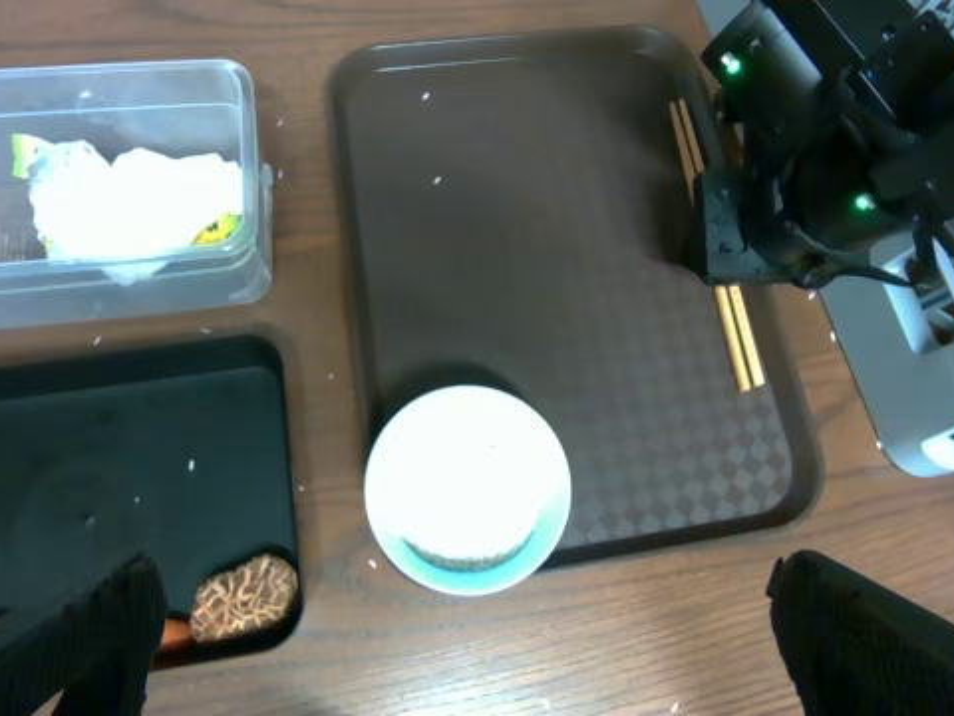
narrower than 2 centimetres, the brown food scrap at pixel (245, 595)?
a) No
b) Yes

a) No

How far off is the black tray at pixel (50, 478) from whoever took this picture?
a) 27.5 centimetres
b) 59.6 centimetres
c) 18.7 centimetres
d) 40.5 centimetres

d) 40.5 centimetres

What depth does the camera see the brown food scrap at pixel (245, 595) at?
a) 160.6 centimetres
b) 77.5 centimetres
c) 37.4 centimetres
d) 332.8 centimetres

c) 37.4 centimetres

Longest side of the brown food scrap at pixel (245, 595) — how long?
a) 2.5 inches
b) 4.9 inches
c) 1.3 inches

a) 2.5 inches

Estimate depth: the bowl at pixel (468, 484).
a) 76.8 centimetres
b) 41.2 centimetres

b) 41.2 centimetres

